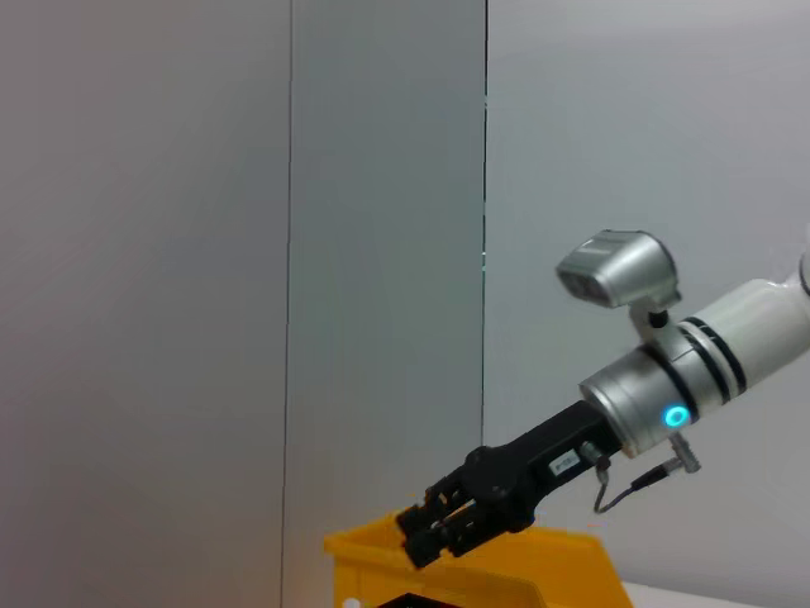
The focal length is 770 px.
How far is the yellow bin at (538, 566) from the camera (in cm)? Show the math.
Real span ≈ 22.3 cm
Edge pixels: (336, 561), (610, 561)
Apparent span = 610 - 336 = 274 px
Depth = focal length * real span / apparent span = 770 * 22.3 / 274 = 62.7 cm
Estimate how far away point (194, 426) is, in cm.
58.4
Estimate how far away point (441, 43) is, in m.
0.920
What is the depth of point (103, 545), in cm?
51.8
